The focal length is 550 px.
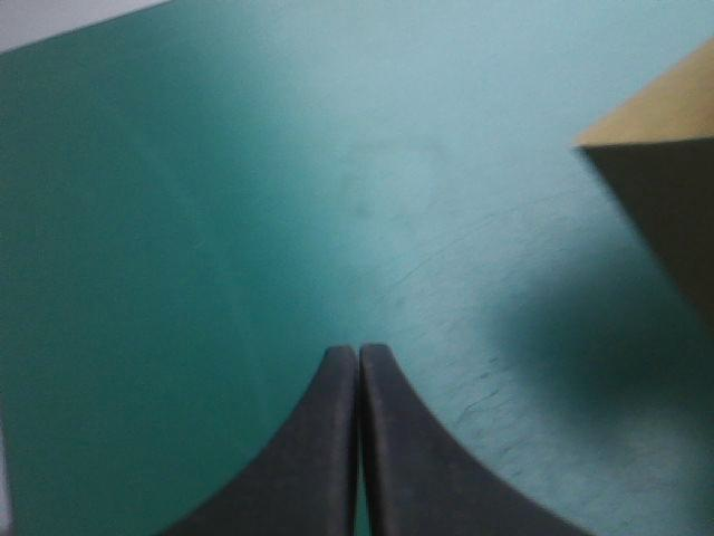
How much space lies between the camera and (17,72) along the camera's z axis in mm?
542

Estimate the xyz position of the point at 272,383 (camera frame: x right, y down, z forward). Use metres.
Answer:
(-0.059, 0.105, 0.407)

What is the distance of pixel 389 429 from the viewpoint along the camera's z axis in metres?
0.08

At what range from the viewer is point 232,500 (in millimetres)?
66

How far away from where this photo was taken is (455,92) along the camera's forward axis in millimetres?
482

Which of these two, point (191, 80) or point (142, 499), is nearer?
point (142, 499)

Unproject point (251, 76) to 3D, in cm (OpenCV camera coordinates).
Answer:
(-9.4, -15.2, 51.3)

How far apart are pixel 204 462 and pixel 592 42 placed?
0.47 metres

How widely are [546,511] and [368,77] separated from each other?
46.9cm

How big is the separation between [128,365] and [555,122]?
39.2cm

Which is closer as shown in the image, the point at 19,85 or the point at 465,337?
the point at 465,337

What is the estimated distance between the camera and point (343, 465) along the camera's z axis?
0.245ft

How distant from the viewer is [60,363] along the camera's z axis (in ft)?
1.41

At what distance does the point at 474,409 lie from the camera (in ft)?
1.27

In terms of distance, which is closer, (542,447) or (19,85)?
(542,447)

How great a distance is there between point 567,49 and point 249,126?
28.7cm

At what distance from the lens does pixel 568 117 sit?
0.46m

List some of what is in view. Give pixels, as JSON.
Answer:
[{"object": "box", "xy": [671, 155]}]
